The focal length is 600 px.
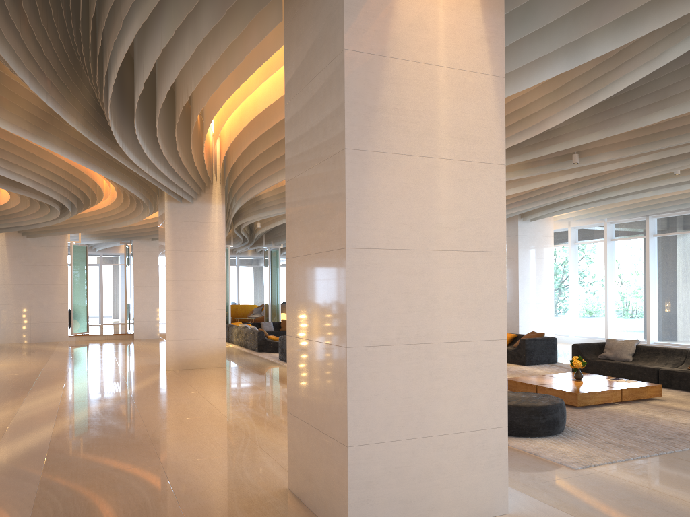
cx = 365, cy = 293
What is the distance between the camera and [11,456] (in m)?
5.90

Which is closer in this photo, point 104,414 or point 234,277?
point 104,414

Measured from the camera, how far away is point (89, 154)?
28.9 feet

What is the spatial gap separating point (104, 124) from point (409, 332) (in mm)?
5782

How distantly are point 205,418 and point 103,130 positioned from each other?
156 inches

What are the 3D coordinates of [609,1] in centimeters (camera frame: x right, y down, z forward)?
(180, -216, 442)

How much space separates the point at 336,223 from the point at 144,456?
3.48m

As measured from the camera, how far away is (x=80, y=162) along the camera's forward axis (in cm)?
873

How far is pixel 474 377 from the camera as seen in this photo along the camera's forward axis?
164 inches

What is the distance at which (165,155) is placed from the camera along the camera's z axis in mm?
8997

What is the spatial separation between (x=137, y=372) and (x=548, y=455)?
29.8 ft

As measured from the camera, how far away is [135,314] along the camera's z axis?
833 inches

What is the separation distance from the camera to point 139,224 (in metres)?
19.3

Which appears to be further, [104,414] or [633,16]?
[104,414]

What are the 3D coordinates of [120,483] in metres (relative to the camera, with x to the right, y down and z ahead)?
(-2.06, 1.61, 5.03)

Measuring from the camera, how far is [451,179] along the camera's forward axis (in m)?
4.08

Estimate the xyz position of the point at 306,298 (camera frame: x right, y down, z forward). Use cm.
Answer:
(-43, 4, 442)

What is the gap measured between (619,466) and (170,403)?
6100mm

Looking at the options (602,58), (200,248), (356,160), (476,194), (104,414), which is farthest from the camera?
(200,248)

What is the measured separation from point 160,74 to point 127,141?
6.16 ft

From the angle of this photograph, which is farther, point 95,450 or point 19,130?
point 19,130

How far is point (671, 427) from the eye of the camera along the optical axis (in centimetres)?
688

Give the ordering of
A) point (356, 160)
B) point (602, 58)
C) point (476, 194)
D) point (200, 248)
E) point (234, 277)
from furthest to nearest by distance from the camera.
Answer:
point (234, 277)
point (200, 248)
point (602, 58)
point (476, 194)
point (356, 160)
